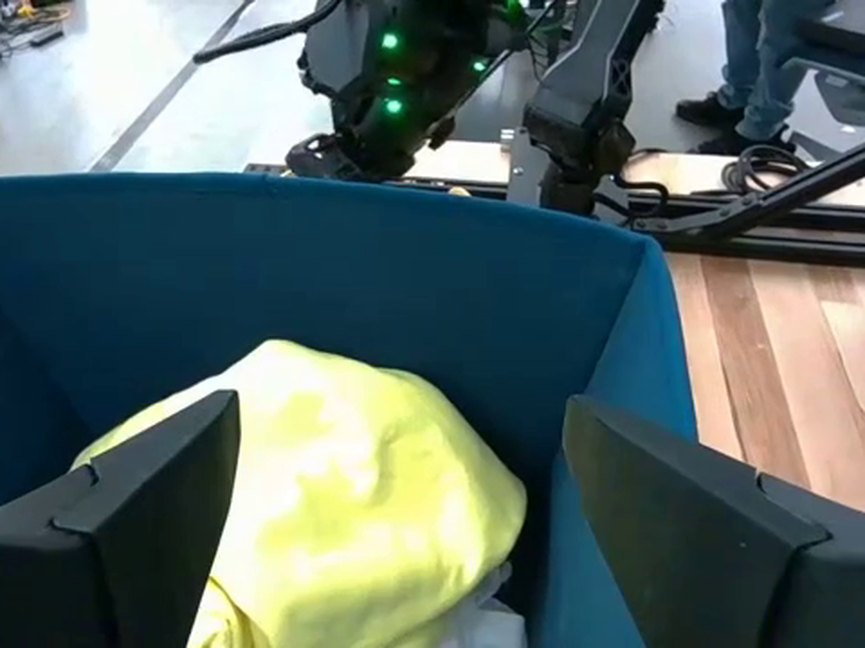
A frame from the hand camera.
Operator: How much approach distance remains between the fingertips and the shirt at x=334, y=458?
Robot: 6.8 in.
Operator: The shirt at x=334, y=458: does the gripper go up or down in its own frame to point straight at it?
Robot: Down.
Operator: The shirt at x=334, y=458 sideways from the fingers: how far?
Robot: Left by 0.8 in.
